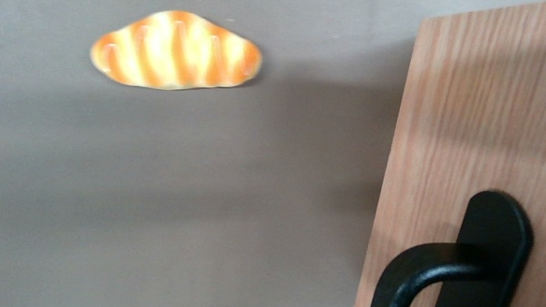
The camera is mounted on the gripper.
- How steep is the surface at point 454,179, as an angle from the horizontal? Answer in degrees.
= 85
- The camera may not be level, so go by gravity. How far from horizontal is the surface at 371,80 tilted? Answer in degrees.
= 0
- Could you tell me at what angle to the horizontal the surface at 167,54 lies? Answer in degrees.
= 2
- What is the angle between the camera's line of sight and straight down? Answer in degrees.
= 16
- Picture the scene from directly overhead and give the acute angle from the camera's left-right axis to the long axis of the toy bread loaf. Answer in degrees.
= 2
